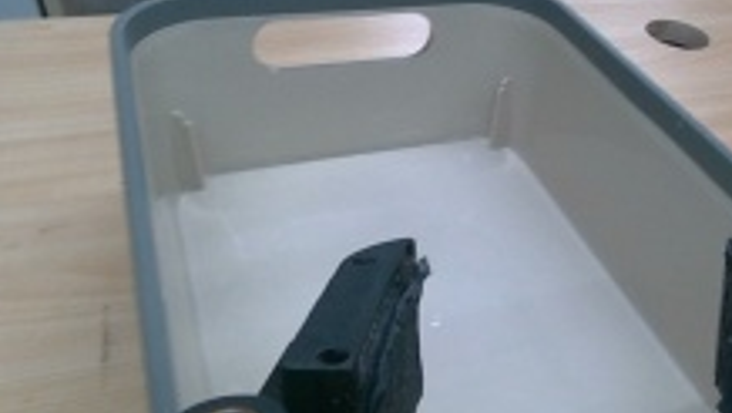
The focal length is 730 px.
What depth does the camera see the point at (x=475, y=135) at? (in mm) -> 397 mm
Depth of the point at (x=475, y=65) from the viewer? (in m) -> 0.373 m
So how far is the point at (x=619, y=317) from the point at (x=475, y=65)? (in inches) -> 5.9 in
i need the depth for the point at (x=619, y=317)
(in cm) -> 29.5 cm
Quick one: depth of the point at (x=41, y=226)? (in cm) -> 34.5 cm
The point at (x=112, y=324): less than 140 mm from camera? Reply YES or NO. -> NO
